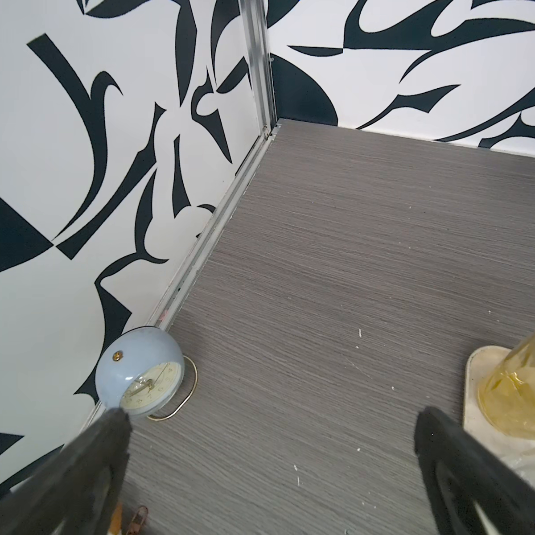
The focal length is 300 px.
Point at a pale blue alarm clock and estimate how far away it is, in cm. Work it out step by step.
Pixel: (141, 363)
Edge pixels: (113, 342), (166, 403)
Span in the image = √((166 - 113)² + (403 - 342)²) = 81 px
Actual span ≈ 8.5 cm
Distance = focal length × actual span / span in the image = 300 × 8.5 / 81 = 31.5 cm
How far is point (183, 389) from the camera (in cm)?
36.3
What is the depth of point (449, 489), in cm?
8.4
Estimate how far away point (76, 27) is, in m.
0.27
